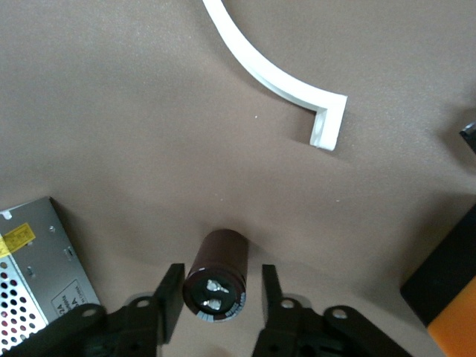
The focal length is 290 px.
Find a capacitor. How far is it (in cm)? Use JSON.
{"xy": [216, 276], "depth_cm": 13.0}
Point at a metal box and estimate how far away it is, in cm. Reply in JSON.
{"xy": [33, 260], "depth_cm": 15.4}
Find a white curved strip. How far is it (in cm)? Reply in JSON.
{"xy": [275, 74], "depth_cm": 12.9}
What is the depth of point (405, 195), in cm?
16.0
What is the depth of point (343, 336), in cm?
9.8
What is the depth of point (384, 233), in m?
0.167
